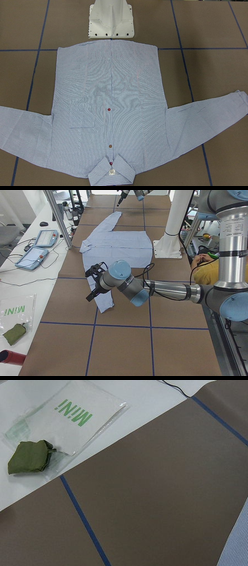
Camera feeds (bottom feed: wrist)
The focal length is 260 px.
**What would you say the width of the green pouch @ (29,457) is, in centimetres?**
That'd be about 12.7 centimetres.

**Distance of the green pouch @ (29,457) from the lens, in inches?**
The green pouch @ (29,457) sits about 31.2 inches away.

